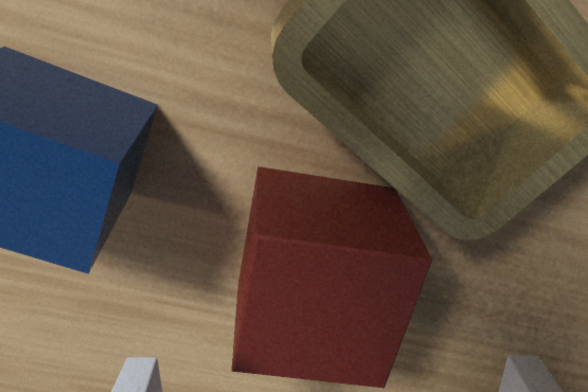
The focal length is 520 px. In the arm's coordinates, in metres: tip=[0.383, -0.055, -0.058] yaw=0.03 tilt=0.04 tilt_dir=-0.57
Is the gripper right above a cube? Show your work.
Cube: at (325, 280)
Spot straight below the gripper: (319, 301)
Error right in the image ≈ 0.001 m
Error up in the image ≈ 0.007 m
Image right, in the arm's axes = (cos(yaw), sin(yaw)) = (cos(0.03), sin(0.03)) = (1.000, 0.030)
Image up, in the arm's axes = (-sin(yaw), cos(yaw)) = (-0.030, 1.000)
Move = error right * image right + error up * image up = 0.001 * (1.000, 0.030) + 0.007 * (-0.030, 1.000) = (0.001, 0.007) m
New position = tip + move = (0.383, -0.055) + (0.001, 0.007) = (0.384, -0.048) m
Distance to move = sqrt(0.001^2 + 0.007^2) = 0.007 m
Lined up (within 0.02 m)? 0.007 < 0.02, so yes
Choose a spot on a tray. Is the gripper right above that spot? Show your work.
Tray: at (451, 86)
Spot straight below the gripper: (319, 301)
Error right in the image ≈ 0.047 m
Error up in the image ≈ 0.050 m
Image right, in the arm's axes = (cos(yaw), sin(yaw)) = (cos(0.03), sin(0.03)) = (1.000, 0.030)
Image up, in the arm's axes = (-sin(yaw), cos(yaw)) = (-0.030, 1.000)
Move = error right * image right + error up * image up = 0.047 * (1.000, 0.030) + 0.050 * (-0.030, 1.000) = (0.045, 0.051) m
New position = tip + move = (0.383, -0.055) + (0.045, 0.051) = (0.428, -0.004) m
Distance to move = sqrt(0.045^2 + 0.051^2) = 0.068 m
Lined up (within 0.02 m)? 0.068 >= 0.02, so no
